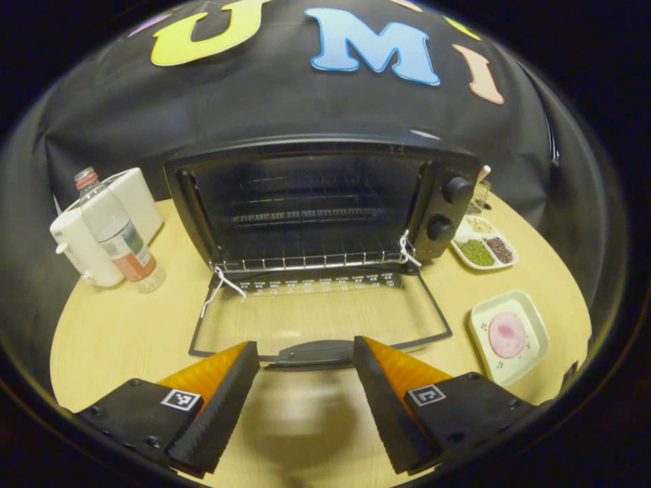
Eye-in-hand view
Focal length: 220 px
Input: How far into the scene is point (401, 329), counting from the camera?
Output: About 22.7 cm.
Input: what depth is point (136, 129) at
Output: About 31.1 cm.
Input: distance from camera to point (443, 215)?
Output: About 23.7 cm.
Input: does point (140, 119) sit closer to the lens than point (352, 308) does
Output: No.
